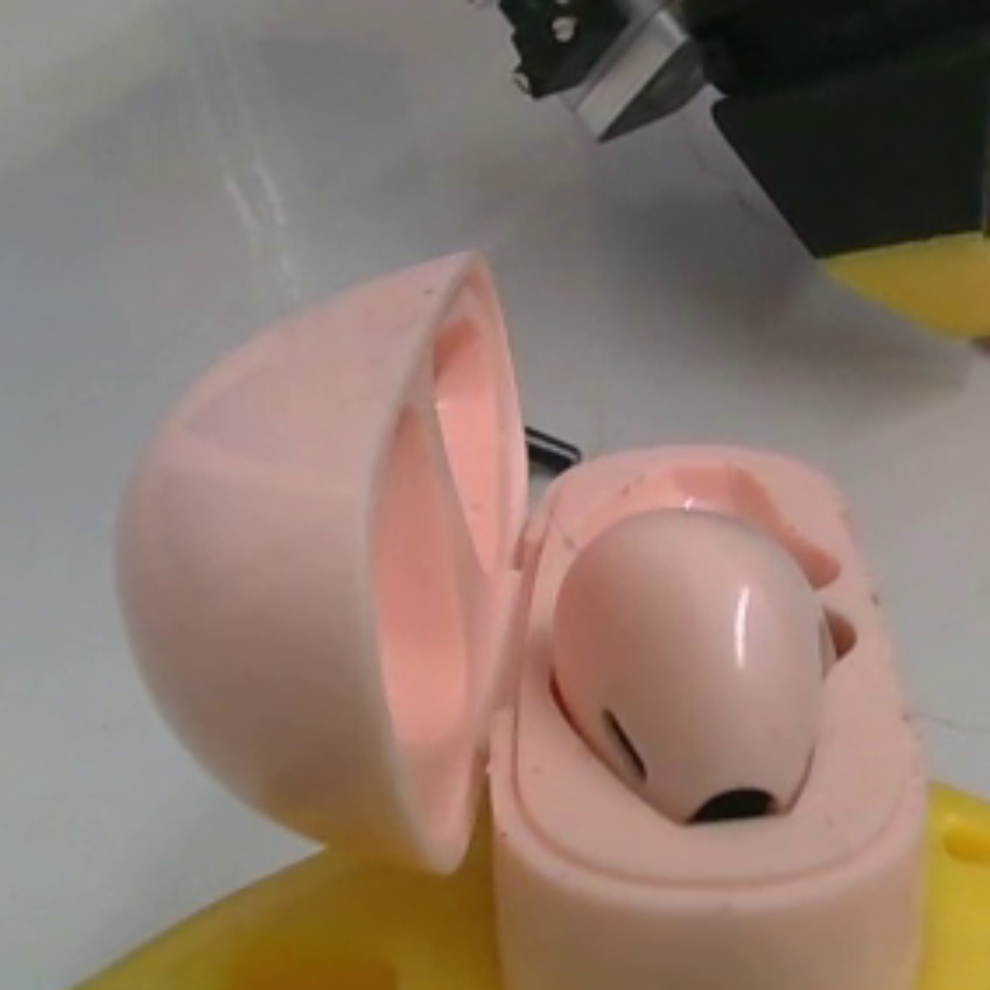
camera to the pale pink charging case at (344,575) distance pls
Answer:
5.4 centimeters
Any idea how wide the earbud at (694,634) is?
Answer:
1.3 centimeters
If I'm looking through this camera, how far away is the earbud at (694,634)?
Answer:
6.1 centimeters
